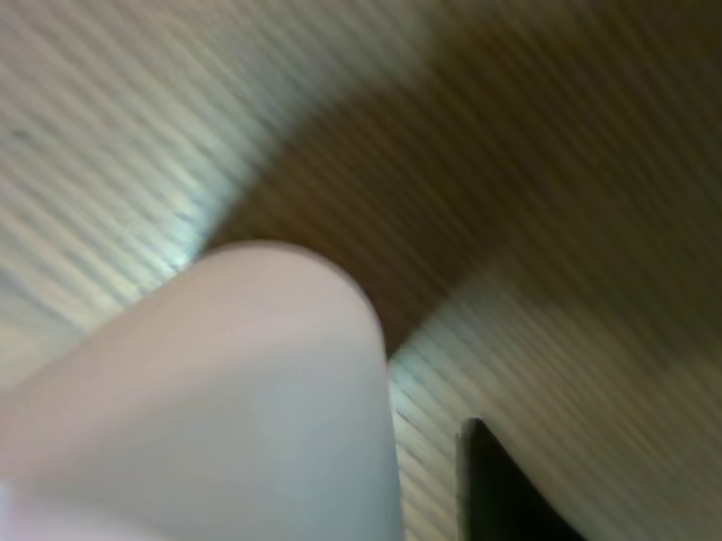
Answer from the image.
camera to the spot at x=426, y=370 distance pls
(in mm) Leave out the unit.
134

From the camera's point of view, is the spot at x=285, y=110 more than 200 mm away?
nope

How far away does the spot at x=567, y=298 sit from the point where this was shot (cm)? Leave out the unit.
11.9

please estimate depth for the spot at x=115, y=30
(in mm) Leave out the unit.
110

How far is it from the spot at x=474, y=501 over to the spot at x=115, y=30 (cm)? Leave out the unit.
11.8

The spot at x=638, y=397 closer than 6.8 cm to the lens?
nope

